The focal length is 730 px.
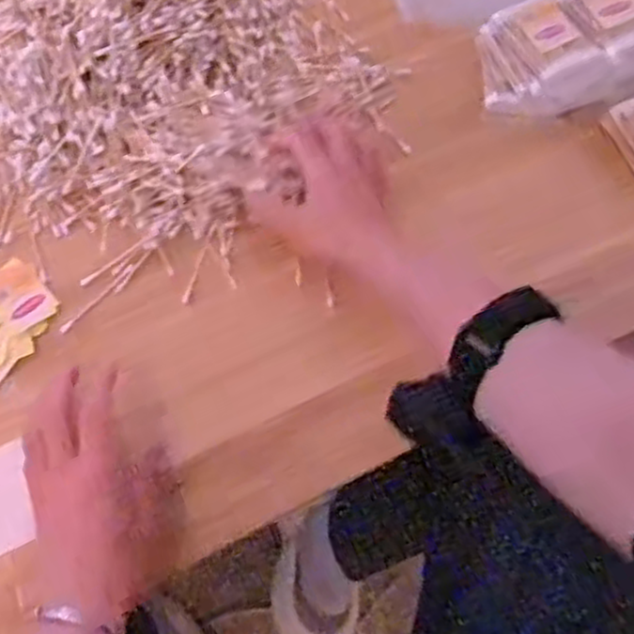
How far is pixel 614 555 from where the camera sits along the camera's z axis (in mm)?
375

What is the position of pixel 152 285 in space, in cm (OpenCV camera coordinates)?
(-12.5, -2.4, 54.8)

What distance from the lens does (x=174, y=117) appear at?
1.822 ft

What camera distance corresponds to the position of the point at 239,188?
556 millimetres

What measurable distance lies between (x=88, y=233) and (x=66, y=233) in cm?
1.8

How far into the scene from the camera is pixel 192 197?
0.55 meters

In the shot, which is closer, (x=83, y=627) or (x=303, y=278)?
(x=83, y=627)

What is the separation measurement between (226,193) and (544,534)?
0.994 feet

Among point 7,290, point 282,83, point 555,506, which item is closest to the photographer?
point 555,506

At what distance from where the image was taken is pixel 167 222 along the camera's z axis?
1.811ft

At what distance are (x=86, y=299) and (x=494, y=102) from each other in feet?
1.21

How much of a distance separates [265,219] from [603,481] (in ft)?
0.92

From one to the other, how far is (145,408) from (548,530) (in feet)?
0.90

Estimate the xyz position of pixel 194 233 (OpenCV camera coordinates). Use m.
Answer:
(-0.094, -0.064, 0.555)

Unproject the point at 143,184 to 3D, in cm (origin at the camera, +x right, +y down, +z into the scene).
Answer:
(-13.4, -10.1, 54.5)

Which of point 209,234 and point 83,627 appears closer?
point 83,627

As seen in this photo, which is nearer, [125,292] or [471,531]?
[471,531]

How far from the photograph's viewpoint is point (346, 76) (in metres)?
0.61

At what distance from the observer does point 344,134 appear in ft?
1.82

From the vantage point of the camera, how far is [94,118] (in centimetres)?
54.4

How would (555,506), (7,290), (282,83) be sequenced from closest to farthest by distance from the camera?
(555,506) < (7,290) < (282,83)

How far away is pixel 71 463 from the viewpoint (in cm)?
45.7

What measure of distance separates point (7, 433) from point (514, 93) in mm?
471
